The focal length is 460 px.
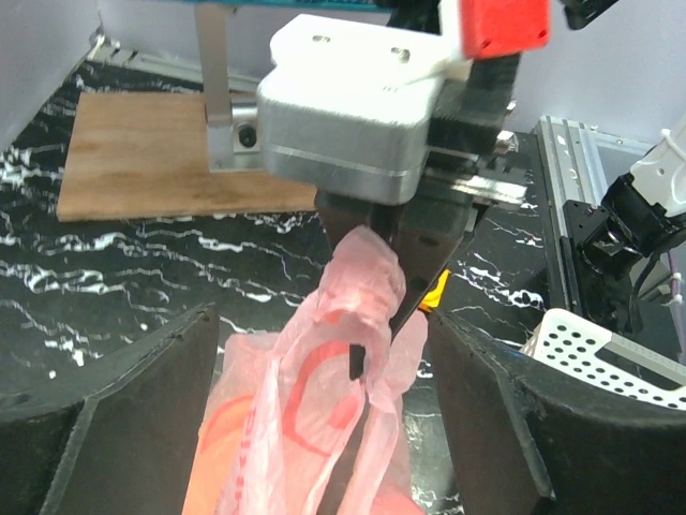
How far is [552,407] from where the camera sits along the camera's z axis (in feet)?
0.236

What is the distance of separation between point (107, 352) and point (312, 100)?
0.423 m

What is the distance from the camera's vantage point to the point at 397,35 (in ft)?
0.378

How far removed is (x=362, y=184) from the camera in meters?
0.116

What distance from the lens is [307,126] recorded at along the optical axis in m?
0.109

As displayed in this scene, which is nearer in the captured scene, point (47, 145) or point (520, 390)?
point (520, 390)

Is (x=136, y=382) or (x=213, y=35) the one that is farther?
(x=213, y=35)

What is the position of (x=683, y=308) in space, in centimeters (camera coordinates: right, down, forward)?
(43.2, 6.5, 59.4)

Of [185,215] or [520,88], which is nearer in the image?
[185,215]

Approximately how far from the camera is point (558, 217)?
65.7 cm

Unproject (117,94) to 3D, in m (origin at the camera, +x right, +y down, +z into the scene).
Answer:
(-0.317, -0.228, 0.639)

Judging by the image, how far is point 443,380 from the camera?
0.134 m

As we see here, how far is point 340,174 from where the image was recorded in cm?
11.6

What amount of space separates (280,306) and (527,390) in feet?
1.423

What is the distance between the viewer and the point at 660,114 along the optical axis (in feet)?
2.507

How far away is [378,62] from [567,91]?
2.481 feet

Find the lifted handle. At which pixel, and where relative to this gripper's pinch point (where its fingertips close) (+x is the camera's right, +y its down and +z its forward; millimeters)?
(359, 311), offset (12, -2, -5)

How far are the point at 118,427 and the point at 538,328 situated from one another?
1.439 ft
